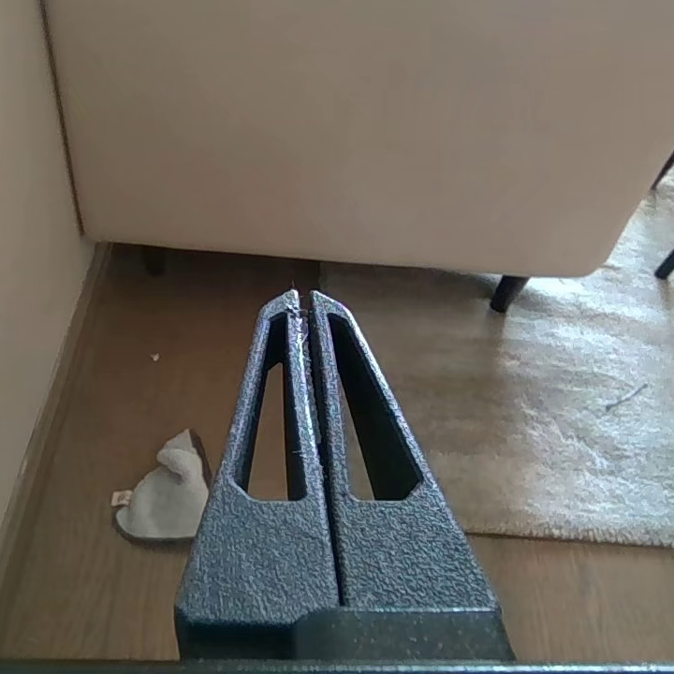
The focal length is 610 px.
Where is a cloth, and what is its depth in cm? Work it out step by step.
Location: (161, 496)
Edge pixels: (129, 539), (206, 463)
Span in pixels = √((206 − 129)² + (539 − 463)²) = 108 px
Actual span ≈ 13.9 cm
Depth = focal length × actual span ÷ span in pixels = 610 × 13.9 ÷ 108 = 78.5 cm
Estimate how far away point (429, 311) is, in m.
1.110
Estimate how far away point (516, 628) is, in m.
0.761
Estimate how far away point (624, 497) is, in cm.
88.5
